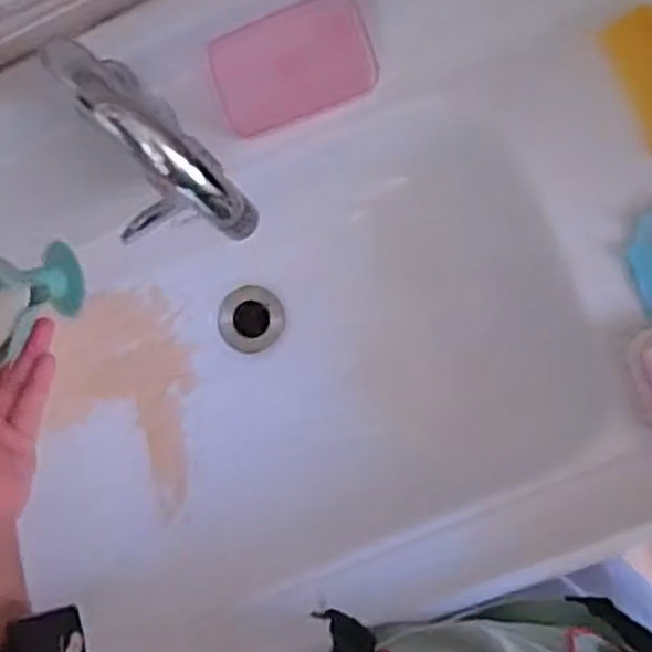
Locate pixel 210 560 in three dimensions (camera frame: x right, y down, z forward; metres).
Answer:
(-0.103, 0.208, 0.731)

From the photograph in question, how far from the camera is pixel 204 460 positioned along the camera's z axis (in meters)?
0.757

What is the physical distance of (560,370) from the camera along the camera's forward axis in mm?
686

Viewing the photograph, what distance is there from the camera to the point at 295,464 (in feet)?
2.492

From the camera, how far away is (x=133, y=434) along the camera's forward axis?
0.749 meters

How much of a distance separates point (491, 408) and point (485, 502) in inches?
3.10

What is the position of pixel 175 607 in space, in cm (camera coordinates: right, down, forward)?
(-13.1, 24.3, 71.0)

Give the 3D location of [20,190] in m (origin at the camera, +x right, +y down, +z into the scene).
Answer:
(-0.249, -0.108, 0.681)

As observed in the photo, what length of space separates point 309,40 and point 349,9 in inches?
1.35

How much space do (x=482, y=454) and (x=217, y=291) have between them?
27.5 cm

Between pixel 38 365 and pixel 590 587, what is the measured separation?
0.552 metres

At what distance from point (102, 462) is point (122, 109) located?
0.415 metres

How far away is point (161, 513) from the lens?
2.414ft

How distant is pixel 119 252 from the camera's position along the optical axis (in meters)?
0.745

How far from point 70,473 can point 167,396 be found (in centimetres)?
11.0

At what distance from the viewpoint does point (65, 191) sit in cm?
69.3

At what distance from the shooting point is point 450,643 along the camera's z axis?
0.489m

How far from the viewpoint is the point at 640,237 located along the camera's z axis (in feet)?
2.069
